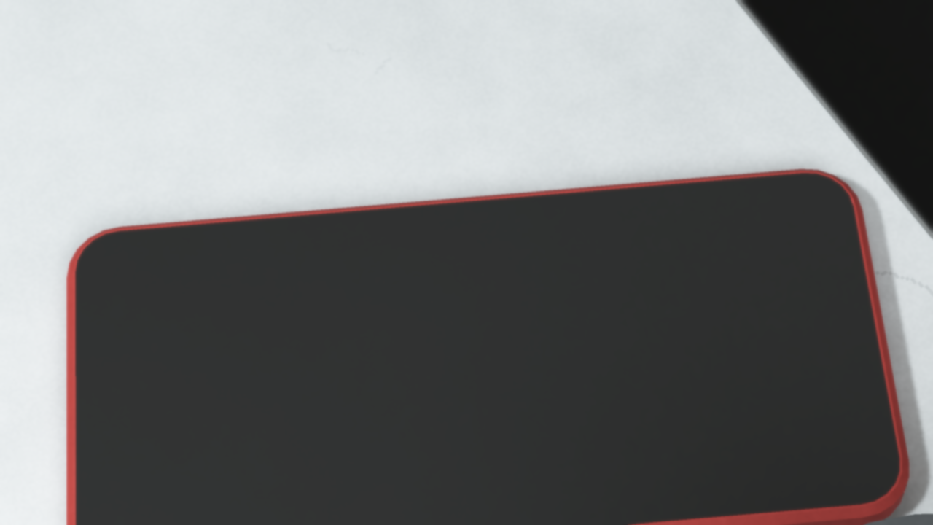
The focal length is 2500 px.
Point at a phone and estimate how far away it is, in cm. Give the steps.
Position in the image: (490, 362)
Endpoints: (66, 346), (887, 346)
Apparent size = 887 - 66 = 821 px
Real size ≈ 16.0 cm
Distance from the camera = focal length · real size / apparent size = 2500 · 16.0 / 821 = 48.7 cm
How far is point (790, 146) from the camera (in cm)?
51.8
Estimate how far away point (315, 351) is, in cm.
48.8
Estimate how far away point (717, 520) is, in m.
0.468
